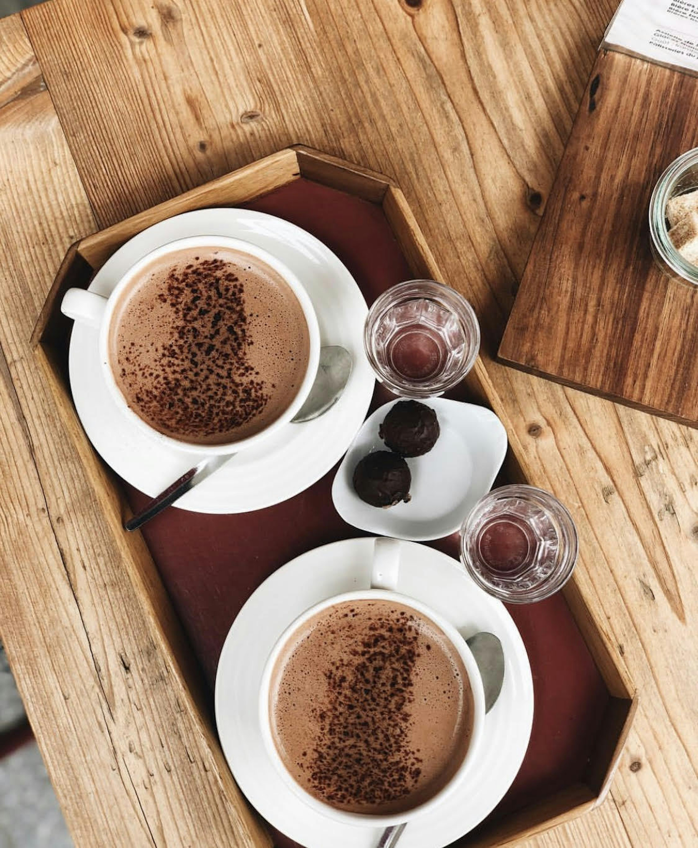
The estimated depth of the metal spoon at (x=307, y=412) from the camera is 19.1 in.
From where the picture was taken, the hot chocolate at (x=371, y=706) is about 18.9 in away.
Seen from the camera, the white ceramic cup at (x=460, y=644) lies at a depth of 17.7 in.
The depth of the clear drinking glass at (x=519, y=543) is 20.5 in.
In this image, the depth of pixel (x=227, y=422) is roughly 19.1 in.
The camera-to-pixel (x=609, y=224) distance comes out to 20.1 in.
